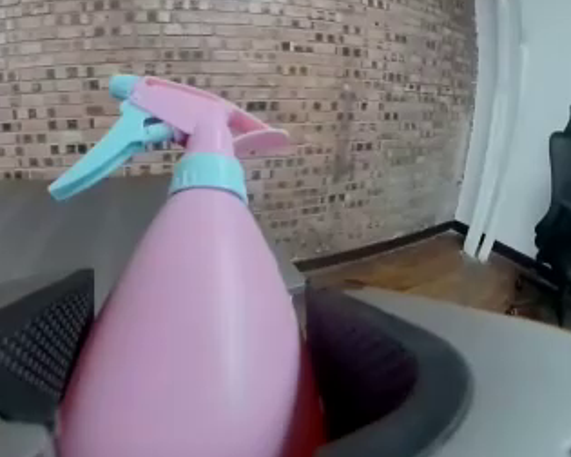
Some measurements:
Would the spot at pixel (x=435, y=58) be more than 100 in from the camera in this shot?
No.
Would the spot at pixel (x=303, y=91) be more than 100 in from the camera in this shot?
No.
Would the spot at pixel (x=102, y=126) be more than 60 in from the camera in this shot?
No.
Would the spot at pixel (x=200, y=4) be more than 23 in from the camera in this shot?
Yes.
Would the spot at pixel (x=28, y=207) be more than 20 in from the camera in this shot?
Yes.
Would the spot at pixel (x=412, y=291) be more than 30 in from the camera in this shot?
Yes.
